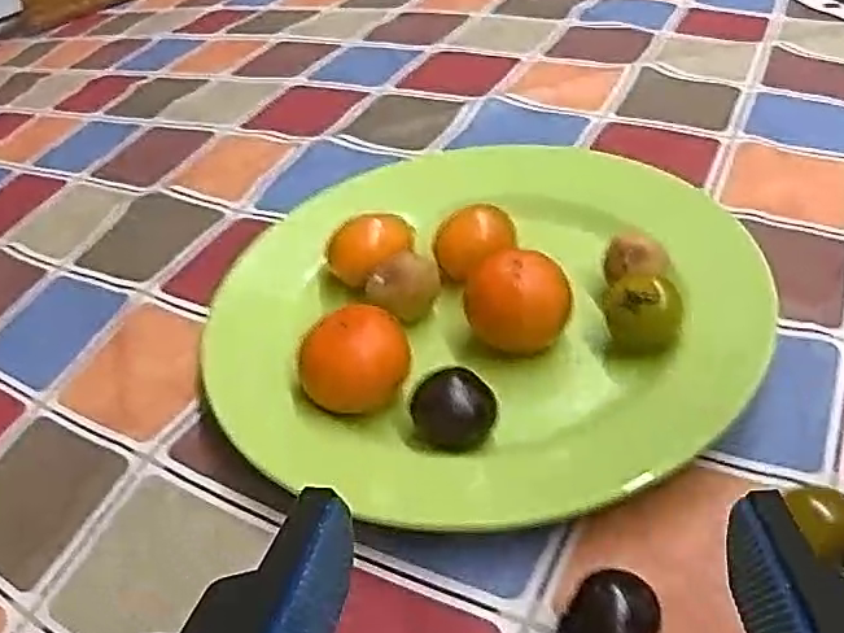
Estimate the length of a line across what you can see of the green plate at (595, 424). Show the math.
Actual size ≈ 21.3 cm
Opposite edges: (204, 353), (776, 323)
Size in the image = √((776 - 204)² + (353 - 323)²) = 573 px
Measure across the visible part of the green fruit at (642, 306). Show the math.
Actual size ≈ 2.9 cm
Opposite edges: (642, 274), (642, 354)
Size in the image = 354 - 274 = 80 px
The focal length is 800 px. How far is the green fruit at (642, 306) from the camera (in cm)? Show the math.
Depth = focal length × actual size / size in the image = 800 × 2.9 / 80 = 29.0 cm
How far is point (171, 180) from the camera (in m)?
0.431
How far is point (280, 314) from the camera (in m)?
0.307
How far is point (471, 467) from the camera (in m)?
0.246
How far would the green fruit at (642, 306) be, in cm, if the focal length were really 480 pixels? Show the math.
Depth = focal length × actual size / size in the image = 480 × 2.9 / 80 = 17.4 cm
